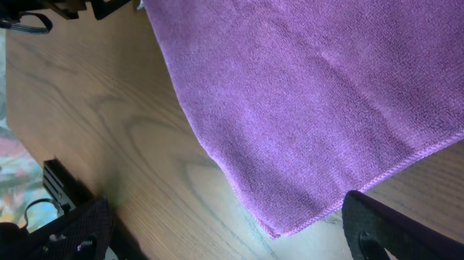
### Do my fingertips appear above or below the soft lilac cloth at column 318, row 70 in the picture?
Below

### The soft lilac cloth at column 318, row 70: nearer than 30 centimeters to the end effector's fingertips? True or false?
True

